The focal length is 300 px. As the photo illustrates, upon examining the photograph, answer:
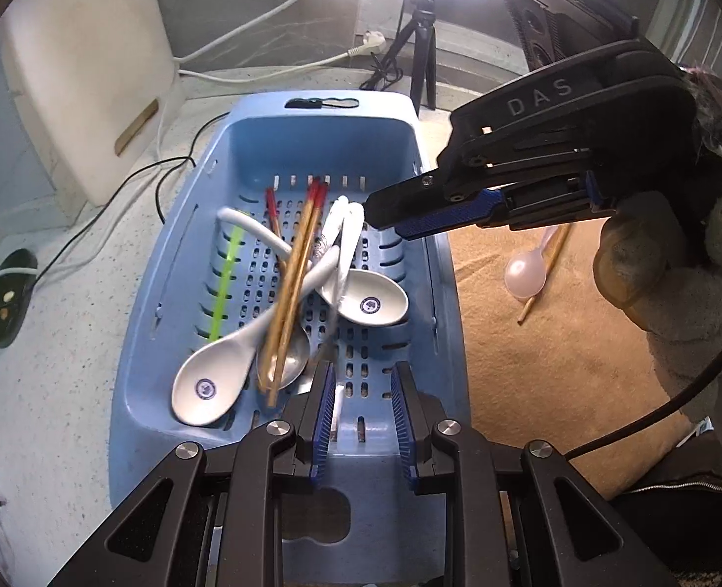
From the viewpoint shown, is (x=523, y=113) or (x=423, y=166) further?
(x=423, y=166)

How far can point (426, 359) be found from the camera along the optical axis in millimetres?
168

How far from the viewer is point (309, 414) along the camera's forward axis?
0.083m

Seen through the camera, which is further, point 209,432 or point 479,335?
point 479,335

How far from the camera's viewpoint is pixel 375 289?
213mm

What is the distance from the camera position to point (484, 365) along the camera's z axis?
18.8 cm

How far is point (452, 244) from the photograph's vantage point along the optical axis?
23.6cm

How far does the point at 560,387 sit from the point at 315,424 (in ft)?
0.644

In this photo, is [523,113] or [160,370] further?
[160,370]

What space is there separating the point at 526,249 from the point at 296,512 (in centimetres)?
26.8

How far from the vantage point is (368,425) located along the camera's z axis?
0.185m

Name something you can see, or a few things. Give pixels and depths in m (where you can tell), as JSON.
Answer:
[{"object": "blue perforated basket", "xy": [250, 151], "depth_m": 0.257}, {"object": "metal spoon", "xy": [295, 354], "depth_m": 0.194}, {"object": "speckled desk", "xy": [63, 339]}, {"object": "green stick", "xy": [226, 285], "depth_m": 0.227}, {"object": "single chopstick", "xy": [550, 263], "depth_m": 0.240}]

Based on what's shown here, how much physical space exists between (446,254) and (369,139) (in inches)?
6.17

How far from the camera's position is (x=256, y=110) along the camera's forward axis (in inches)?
9.42

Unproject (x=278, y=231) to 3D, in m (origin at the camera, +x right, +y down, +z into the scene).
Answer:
(-0.073, -0.054, 0.256)

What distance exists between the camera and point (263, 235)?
0.753ft

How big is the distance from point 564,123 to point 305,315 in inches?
7.72

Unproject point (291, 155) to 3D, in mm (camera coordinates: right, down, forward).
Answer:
(-68, -134, 269)
